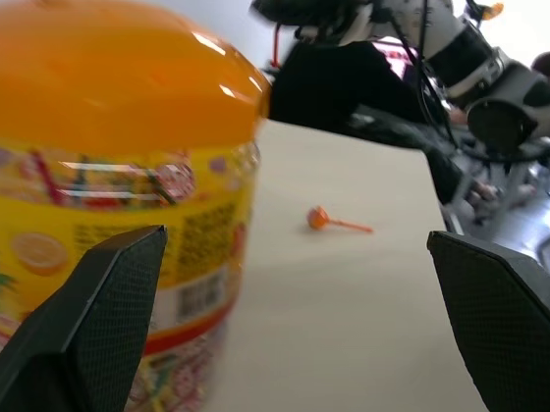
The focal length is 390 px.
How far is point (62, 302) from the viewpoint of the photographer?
0.061 m

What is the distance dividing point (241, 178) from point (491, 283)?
0.327 ft

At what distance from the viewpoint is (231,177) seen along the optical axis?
0.485ft

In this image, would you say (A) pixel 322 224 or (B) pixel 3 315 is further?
(A) pixel 322 224

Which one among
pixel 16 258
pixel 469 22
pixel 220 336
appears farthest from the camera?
pixel 469 22

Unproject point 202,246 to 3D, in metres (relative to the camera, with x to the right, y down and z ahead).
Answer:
(-0.028, 0.016, 0.148)

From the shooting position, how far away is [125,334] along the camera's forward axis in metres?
0.072

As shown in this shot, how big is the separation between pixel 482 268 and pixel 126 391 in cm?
7.4

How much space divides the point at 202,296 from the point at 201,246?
0.026 meters

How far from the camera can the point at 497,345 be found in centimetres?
7.1

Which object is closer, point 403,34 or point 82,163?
point 82,163

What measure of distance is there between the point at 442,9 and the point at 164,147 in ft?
1.192

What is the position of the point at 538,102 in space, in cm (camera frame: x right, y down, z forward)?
(25.3, -9.9, 37.4)

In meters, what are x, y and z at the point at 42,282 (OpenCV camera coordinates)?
(-0.078, 0.026, 0.128)

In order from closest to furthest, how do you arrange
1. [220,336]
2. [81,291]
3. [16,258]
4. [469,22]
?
[81,291] → [16,258] → [220,336] → [469,22]

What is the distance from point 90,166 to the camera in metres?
0.120

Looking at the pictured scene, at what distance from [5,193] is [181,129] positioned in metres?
0.059

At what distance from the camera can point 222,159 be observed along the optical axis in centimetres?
14.1

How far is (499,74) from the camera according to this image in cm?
40.0

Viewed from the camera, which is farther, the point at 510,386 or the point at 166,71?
the point at 166,71

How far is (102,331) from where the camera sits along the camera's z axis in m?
0.063

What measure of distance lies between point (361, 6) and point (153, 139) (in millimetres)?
334

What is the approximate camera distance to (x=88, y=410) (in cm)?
6.0
